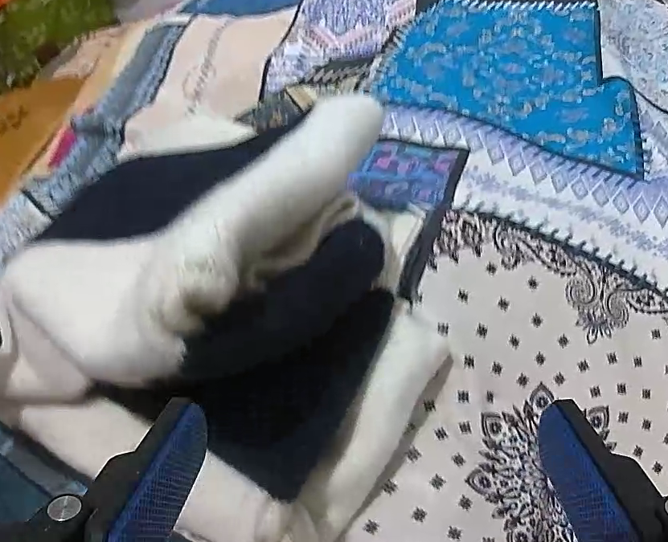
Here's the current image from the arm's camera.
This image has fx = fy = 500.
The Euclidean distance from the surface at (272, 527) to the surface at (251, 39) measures 603mm.
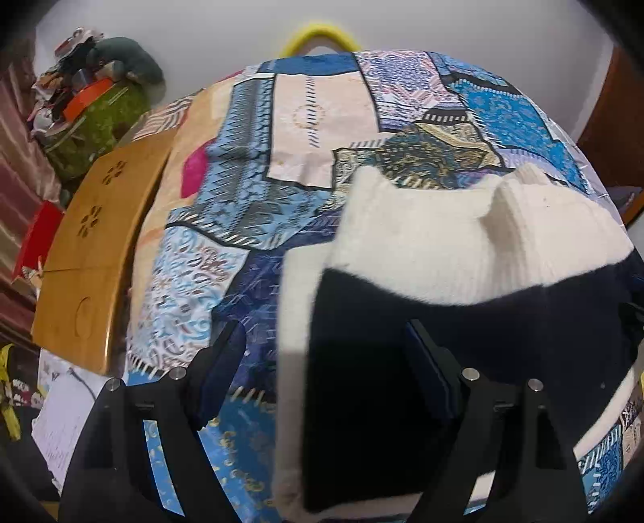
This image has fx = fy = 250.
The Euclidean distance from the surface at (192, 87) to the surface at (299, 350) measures 1493mm.
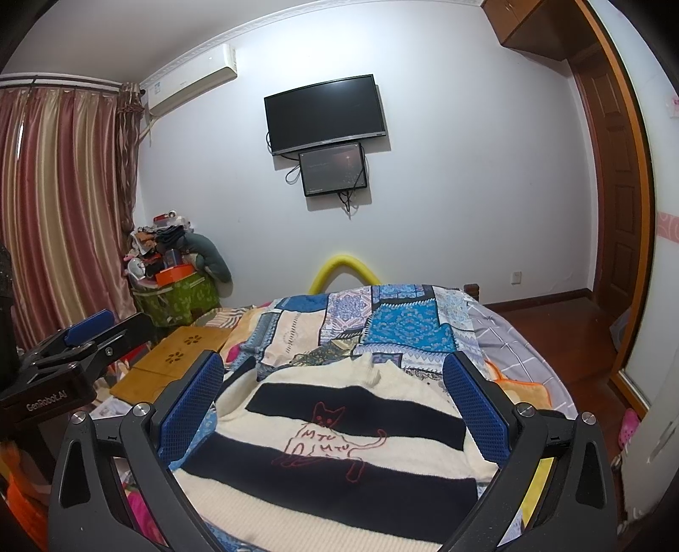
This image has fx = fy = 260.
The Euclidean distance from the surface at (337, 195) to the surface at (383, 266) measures 555mm.
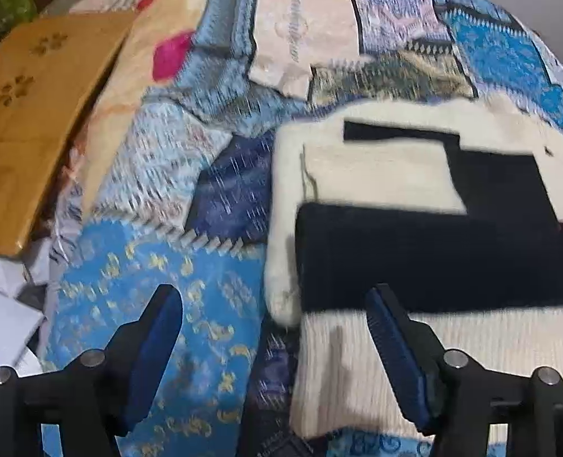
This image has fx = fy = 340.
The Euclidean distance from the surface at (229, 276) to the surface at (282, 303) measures 78mm.
